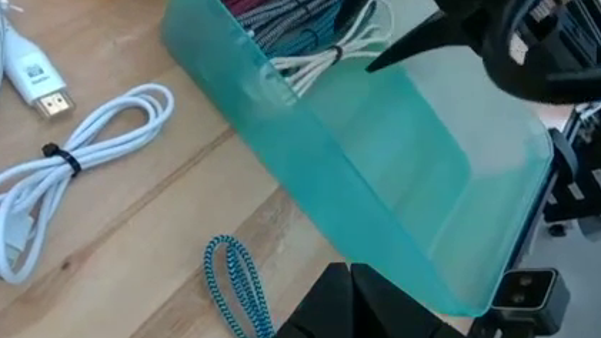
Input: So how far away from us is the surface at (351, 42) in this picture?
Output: 13.6 in
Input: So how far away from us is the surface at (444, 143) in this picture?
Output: 15.3 in
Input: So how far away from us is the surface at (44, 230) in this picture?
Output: 7.9 in
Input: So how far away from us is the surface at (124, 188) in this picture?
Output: 9.2 in
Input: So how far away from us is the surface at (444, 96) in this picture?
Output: 14.9 in
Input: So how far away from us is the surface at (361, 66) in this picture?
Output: 14.3 in
